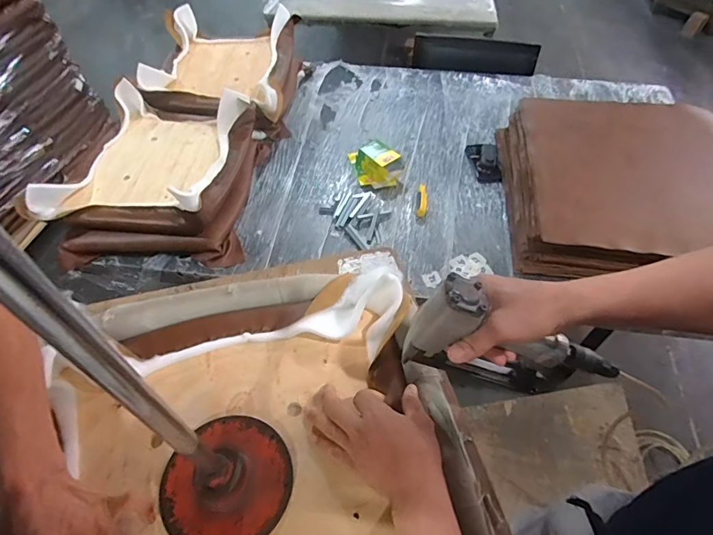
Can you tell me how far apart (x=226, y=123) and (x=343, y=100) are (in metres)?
0.49

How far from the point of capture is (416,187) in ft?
4.22

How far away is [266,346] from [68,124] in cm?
234.8

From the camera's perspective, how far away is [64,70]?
2.24m

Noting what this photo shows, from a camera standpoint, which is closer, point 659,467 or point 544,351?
point 544,351

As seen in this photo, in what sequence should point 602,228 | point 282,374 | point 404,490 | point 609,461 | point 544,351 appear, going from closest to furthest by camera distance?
1. point 404,490
2. point 544,351
3. point 282,374
4. point 602,228
5. point 609,461

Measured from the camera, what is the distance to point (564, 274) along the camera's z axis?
3.674ft

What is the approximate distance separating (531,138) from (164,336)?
3.502 ft

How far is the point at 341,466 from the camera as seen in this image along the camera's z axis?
0.53 metres

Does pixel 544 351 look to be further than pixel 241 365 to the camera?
No

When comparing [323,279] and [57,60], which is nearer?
[323,279]

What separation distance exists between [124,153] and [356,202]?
0.67 meters

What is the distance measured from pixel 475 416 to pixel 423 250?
569 mm

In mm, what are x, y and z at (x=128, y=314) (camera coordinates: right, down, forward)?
(-320, 66, 616)

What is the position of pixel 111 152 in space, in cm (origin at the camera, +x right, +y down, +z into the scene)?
(-69.0, -32.2, 123.6)

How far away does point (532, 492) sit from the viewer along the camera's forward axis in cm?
126.3

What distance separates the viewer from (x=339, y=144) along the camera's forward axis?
1438 millimetres

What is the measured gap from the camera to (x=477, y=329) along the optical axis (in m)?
0.46

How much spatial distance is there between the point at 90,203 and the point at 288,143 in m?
0.60

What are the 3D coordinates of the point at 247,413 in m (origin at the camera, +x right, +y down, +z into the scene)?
(-0.138, 0.184, 0.555)

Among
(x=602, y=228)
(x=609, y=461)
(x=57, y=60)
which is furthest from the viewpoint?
(x=57, y=60)

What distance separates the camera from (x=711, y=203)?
110.8cm

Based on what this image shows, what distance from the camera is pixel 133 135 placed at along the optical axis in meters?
1.29
